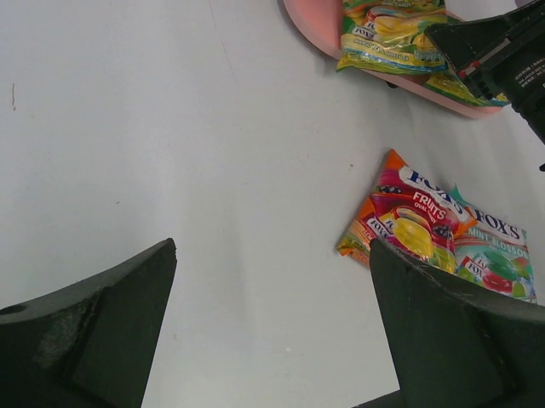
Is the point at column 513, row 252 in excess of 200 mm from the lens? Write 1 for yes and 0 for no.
1
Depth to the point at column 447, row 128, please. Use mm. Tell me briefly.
About 482 mm.
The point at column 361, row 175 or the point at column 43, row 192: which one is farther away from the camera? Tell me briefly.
That would be the point at column 361, row 175.
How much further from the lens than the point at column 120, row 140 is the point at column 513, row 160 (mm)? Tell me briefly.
About 223 mm further away.
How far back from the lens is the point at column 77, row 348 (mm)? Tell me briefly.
The point at column 77, row 348 sits about 76 mm away.
